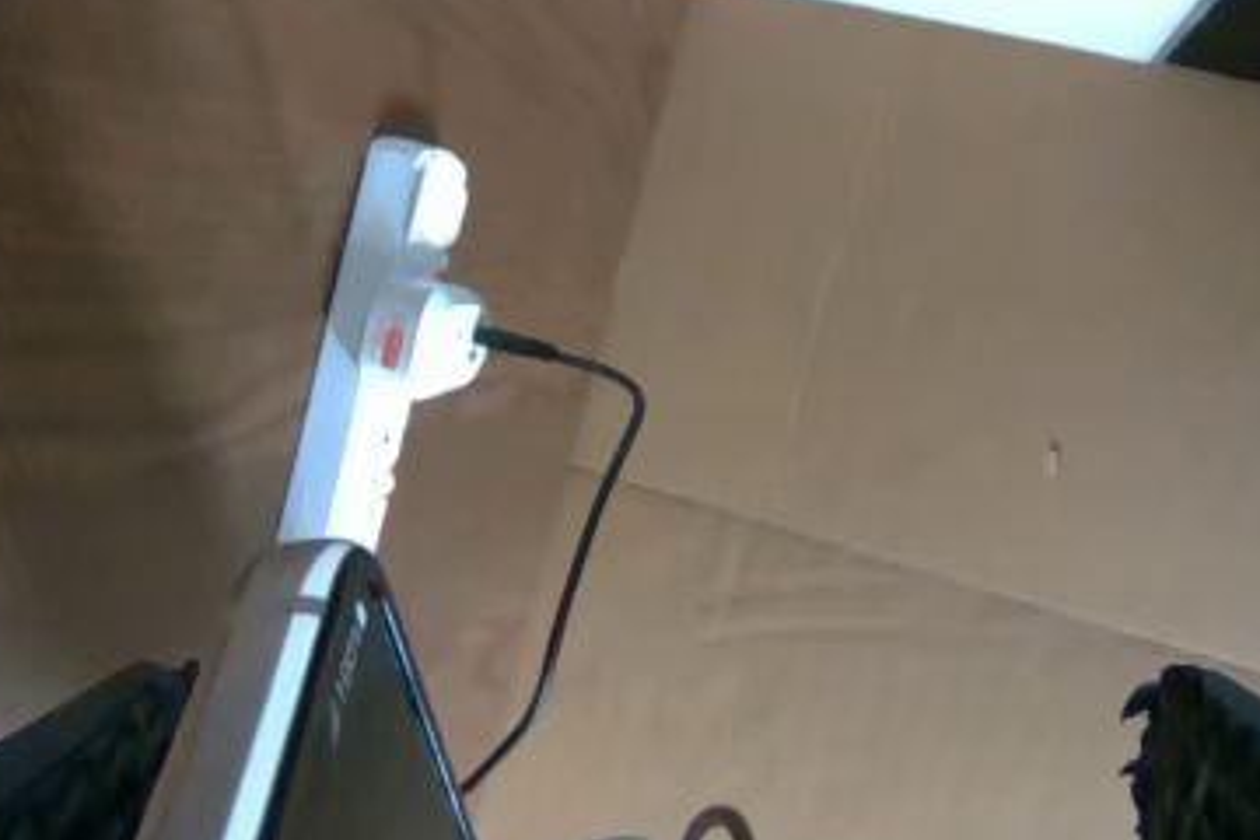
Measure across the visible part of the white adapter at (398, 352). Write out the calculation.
True size ≈ 6.8 cm
Endpoints: (323, 335), (476, 370)
Size in pixels = sqrt((476 - 323)^2 + (370 - 335)^2) = 157 px
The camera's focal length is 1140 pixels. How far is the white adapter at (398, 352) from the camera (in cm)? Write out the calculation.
Distance from the camera = focal length * true size / size in pixels = 1140 * 6.8 / 157 = 49.4 cm
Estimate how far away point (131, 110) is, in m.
0.352
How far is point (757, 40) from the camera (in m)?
0.894
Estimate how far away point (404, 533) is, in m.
0.634
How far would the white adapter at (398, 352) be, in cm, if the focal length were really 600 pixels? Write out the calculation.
Distance from the camera = focal length * true size / size in pixels = 600 * 6.8 / 157 = 26.0 cm
